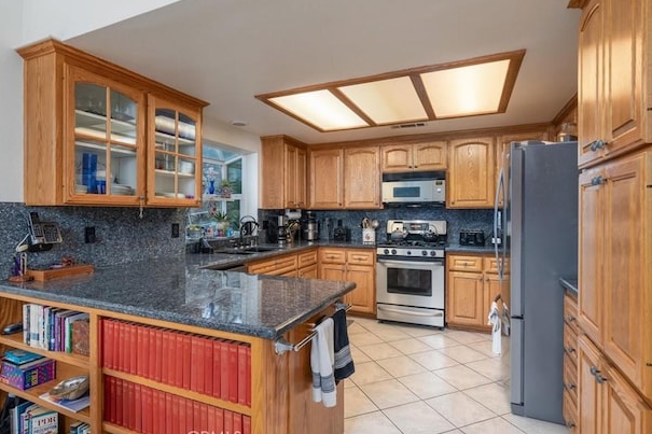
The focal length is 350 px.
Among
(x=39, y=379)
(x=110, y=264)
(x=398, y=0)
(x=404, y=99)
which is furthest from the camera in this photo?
(x=404, y=99)

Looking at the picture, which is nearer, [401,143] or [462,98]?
[462,98]

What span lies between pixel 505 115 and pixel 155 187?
3.22 meters

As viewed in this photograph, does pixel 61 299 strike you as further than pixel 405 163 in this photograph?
No

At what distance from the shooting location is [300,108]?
3.22 meters

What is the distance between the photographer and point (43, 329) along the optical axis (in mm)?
1788

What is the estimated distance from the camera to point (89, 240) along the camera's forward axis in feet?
7.73

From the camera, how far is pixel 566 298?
6.68 feet

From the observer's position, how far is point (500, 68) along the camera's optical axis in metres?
2.33

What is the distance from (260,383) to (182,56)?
192 cm

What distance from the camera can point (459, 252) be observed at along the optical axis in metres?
3.85

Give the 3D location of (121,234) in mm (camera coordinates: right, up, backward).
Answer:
(-1539, -130, -2589)

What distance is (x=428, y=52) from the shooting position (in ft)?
6.74

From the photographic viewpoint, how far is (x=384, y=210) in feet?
15.8

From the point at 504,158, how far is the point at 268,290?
183 cm

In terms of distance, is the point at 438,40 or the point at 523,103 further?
the point at 523,103

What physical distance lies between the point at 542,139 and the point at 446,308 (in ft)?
6.96

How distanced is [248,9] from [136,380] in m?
1.77

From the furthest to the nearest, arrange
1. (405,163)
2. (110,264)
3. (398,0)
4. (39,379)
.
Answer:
(405,163) > (110,264) > (39,379) > (398,0)

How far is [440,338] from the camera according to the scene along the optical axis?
3.64 meters

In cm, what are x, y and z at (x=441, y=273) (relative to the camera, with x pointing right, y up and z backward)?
(128, -62, -388)

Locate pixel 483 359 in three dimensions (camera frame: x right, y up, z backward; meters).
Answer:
(1.39, -1.26, -3.11)

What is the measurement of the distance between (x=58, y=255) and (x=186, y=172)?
1.04m
